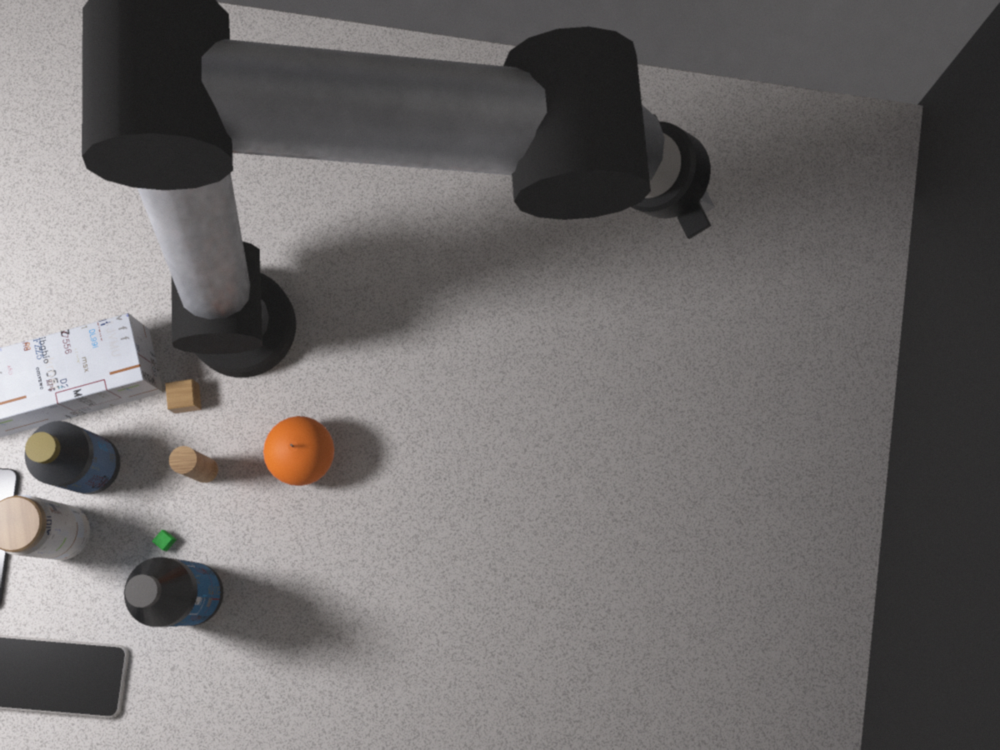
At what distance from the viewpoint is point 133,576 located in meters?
1.106

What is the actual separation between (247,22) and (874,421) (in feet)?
2.846

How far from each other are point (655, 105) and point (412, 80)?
2.254ft

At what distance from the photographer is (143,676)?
1219 mm

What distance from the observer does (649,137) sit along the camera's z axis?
2.587ft

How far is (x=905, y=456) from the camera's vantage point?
120.4 cm

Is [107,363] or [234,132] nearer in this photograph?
[234,132]

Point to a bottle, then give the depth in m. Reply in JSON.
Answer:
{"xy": [172, 592], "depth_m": 1.095}

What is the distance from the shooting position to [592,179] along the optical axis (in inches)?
28.72

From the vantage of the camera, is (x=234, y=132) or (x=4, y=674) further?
(x=4, y=674)

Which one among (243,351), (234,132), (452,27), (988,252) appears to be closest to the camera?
(234,132)

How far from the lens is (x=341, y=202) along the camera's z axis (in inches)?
52.19

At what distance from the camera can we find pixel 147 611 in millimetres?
1088

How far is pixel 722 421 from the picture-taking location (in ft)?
4.165

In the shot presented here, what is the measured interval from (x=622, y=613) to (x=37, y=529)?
1.982 ft

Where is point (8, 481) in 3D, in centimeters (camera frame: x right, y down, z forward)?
(-54.0, 11.7, 125.5)

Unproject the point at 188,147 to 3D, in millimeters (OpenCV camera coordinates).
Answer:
(-188, -137, 689)

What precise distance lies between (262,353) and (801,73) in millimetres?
1411
